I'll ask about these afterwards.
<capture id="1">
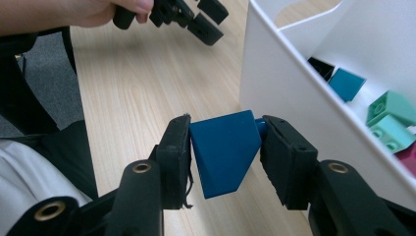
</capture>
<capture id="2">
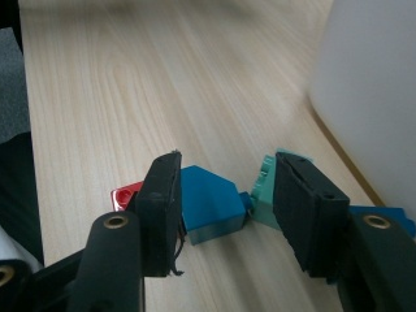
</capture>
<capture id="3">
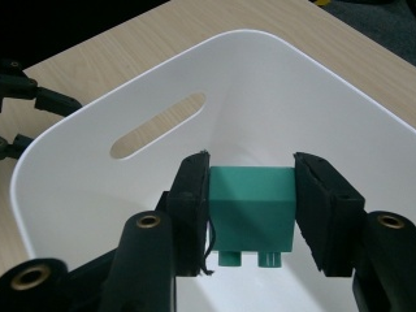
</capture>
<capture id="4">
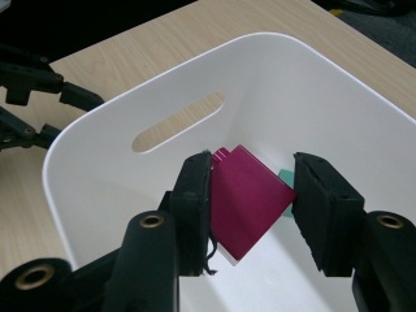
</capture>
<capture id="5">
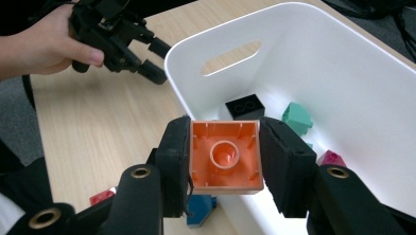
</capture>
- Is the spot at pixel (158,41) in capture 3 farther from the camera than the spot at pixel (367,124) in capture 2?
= Yes.
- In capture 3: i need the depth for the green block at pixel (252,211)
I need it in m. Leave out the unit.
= 0.092
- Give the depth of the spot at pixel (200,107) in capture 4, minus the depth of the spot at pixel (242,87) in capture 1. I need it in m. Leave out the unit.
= 0.132
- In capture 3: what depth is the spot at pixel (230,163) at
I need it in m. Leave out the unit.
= 0.297
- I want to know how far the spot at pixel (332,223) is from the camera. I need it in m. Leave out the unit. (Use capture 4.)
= 0.072
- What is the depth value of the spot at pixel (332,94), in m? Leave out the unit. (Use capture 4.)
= 0.189
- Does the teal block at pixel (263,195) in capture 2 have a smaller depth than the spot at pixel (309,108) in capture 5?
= Yes.
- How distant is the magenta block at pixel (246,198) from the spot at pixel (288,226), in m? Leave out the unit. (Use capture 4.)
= 0.188
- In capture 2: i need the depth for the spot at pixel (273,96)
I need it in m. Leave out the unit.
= 0.205
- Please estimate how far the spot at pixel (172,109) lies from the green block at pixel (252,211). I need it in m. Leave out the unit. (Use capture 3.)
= 0.276
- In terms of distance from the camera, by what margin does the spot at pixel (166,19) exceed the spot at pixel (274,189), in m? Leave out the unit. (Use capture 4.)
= 0.358
